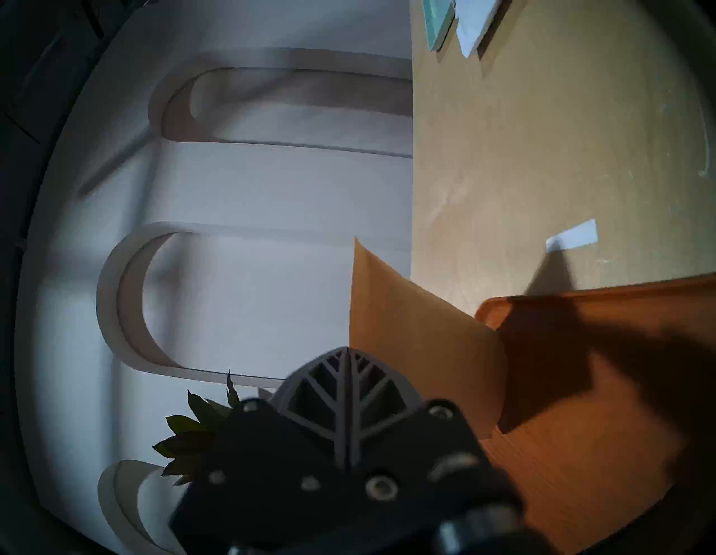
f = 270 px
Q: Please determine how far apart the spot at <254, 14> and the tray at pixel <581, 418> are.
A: 107.5 inches
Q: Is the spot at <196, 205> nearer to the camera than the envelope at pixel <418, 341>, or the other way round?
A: the envelope at pixel <418, 341>
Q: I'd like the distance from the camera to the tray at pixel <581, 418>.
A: 5.2 inches
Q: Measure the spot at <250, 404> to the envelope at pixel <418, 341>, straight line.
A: 3.7 inches
